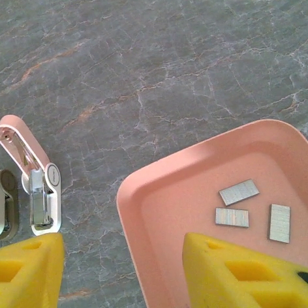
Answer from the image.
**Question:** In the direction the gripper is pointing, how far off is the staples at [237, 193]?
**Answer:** 0.091 m

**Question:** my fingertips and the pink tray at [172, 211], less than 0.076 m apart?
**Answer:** No

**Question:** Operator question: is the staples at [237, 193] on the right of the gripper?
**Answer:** Yes

